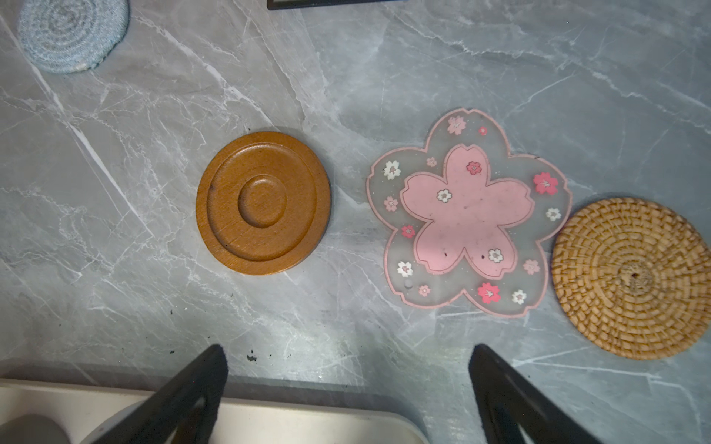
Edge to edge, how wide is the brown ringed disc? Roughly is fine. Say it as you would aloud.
Eleven centimetres
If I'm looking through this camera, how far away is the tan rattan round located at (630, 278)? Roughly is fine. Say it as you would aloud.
Eighteen centimetres
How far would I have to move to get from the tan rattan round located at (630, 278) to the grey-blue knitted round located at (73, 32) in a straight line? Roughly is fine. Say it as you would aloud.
Fifty-one centimetres
